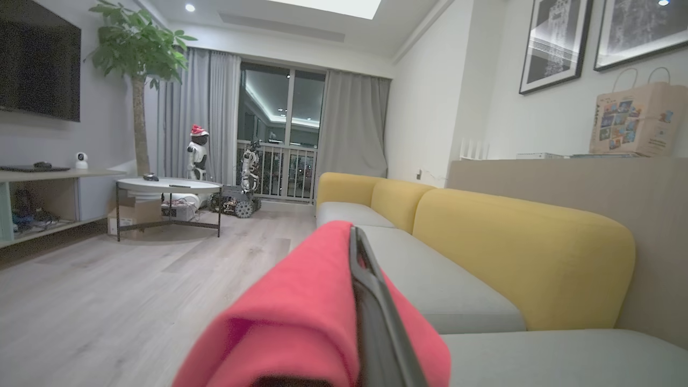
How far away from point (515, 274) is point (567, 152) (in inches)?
35.65

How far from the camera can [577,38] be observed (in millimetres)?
1446

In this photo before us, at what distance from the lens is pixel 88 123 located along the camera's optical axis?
221.1cm

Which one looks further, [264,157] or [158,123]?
[264,157]

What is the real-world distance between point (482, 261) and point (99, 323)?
1612mm

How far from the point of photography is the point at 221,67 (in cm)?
358.9

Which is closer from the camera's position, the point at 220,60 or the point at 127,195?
the point at 127,195

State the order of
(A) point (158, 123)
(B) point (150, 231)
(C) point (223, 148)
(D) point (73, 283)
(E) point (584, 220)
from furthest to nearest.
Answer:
(C) point (223, 148) → (A) point (158, 123) → (B) point (150, 231) → (D) point (73, 283) → (E) point (584, 220)

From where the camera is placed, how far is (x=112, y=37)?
2268 mm

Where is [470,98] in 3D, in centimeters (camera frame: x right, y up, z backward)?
(97.3, 74.1, -207.7)

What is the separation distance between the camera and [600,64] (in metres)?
1.310

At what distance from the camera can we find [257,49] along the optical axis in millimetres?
3586

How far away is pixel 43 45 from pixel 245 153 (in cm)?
190.4

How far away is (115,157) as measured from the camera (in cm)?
254.2

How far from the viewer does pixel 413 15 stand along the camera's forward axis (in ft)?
9.298

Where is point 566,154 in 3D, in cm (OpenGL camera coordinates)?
(119.2, 21.5, -143.0)

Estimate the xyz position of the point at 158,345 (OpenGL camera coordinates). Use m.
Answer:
(-0.702, -0.572, -1.004)

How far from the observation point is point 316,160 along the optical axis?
4005 millimetres

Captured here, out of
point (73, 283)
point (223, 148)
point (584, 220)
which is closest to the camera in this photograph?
point (584, 220)

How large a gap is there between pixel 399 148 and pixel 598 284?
2583 millimetres

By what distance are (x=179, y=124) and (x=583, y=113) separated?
3920mm

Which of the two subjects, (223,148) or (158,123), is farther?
(223,148)

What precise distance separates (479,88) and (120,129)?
3.270 meters
